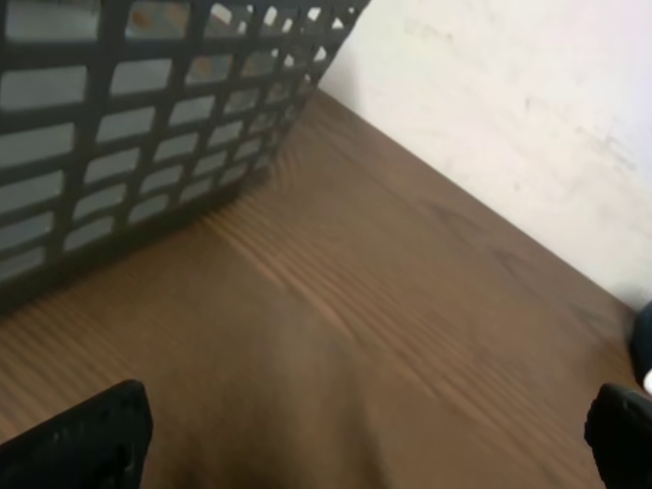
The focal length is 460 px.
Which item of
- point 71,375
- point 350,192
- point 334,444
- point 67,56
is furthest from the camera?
point 350,192

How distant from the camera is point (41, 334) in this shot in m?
0.237

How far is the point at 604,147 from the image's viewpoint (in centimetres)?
50.6

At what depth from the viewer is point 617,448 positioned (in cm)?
8.2

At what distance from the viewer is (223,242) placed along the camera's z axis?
1.103 feet

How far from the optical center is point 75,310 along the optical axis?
9.98 inches

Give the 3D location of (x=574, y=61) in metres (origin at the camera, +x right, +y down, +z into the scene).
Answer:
(0.276, -0.203, 0.486)

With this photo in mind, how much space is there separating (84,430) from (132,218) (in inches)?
7.32

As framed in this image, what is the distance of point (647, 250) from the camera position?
1.733ft

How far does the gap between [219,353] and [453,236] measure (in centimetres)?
30.6

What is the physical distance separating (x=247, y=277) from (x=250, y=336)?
0.048 metres

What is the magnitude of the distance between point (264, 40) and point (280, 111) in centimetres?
7.8

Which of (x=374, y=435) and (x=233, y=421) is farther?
(x=374, y=435)

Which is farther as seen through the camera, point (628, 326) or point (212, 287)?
point (628, 326)

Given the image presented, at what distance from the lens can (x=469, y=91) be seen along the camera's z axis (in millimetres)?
547

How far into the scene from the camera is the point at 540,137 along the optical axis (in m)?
0.532

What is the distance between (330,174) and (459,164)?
8.25 inches

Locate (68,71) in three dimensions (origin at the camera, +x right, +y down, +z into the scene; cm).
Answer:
(-8.4, -5.7, 15.9)

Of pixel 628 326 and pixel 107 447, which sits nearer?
pixel 107 447

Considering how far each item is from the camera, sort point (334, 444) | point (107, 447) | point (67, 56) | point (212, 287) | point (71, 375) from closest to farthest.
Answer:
point (107, 447), point (67, 56), point (71, 375), point (334, 444), point (212, 287)

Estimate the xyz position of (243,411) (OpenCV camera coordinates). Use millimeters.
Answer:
(-43, 89, 251)

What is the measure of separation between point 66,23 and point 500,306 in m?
0.399

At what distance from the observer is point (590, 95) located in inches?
19.34
